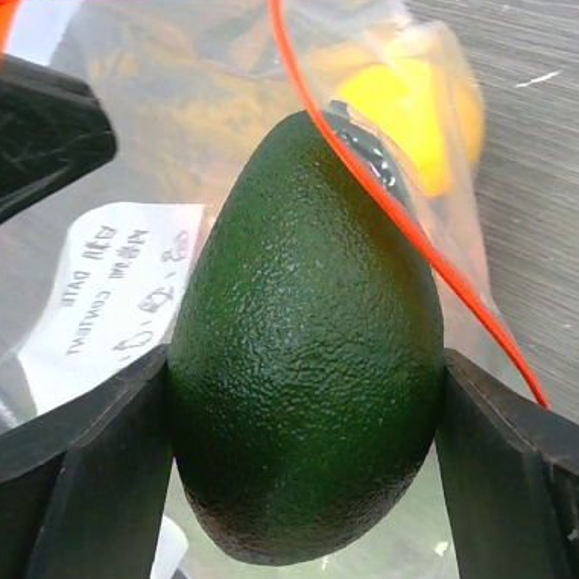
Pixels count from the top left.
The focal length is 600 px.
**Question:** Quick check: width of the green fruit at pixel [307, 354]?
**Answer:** 0.058 m or so.

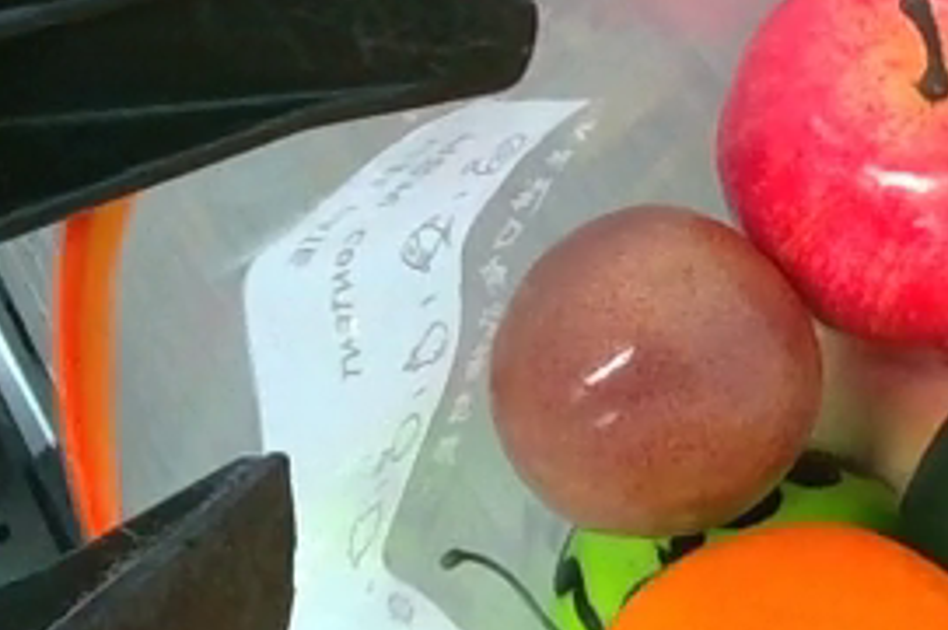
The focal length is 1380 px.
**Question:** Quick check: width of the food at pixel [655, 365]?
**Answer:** 0.058 m or so.

